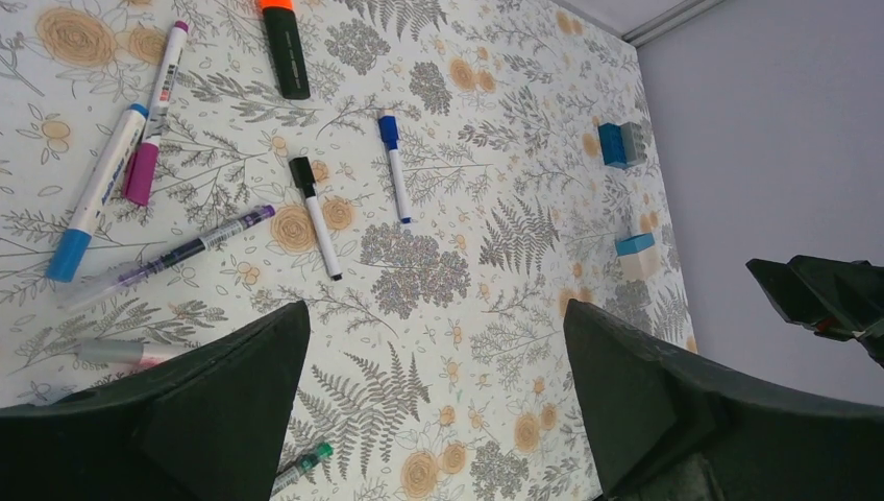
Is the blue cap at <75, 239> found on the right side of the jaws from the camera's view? no
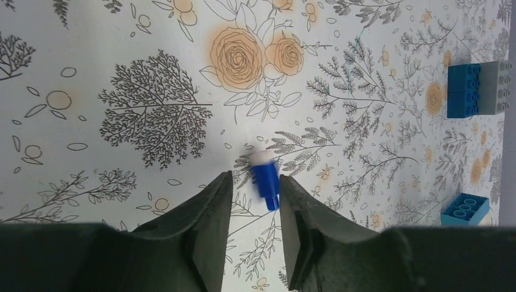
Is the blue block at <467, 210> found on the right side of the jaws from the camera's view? yes
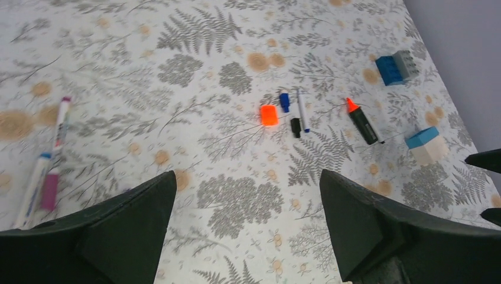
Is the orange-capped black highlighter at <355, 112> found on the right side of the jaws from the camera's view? yes
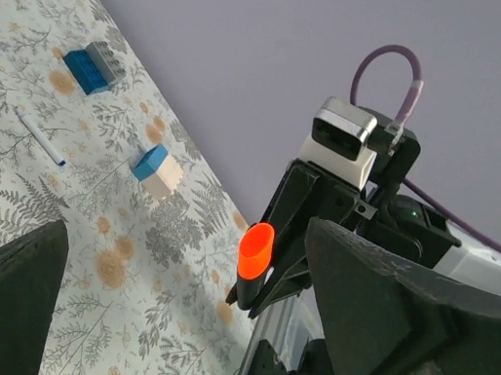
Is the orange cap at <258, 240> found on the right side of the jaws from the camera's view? yes
